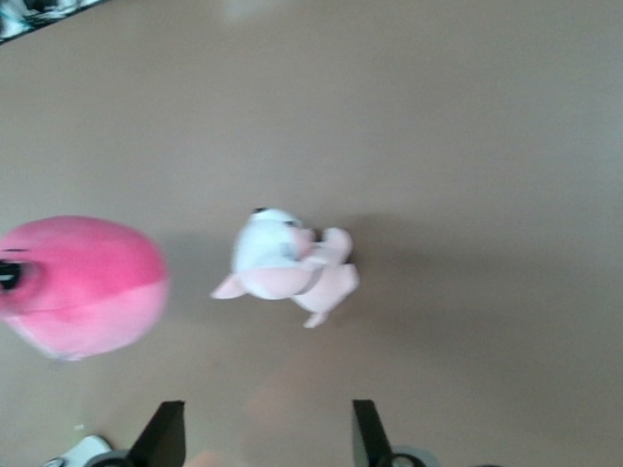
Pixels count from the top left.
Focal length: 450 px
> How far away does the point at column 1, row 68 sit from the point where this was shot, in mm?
I'd say 1104 mm.
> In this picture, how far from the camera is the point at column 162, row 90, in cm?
About 82.3 cm from the camera.
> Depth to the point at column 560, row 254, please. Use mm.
The camera is 522 mm from the point at column 560, row 254.
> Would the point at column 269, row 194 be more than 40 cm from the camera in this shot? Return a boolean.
true
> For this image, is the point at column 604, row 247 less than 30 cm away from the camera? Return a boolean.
false
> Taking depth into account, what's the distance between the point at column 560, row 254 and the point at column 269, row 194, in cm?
It comes to 41.2 cm.
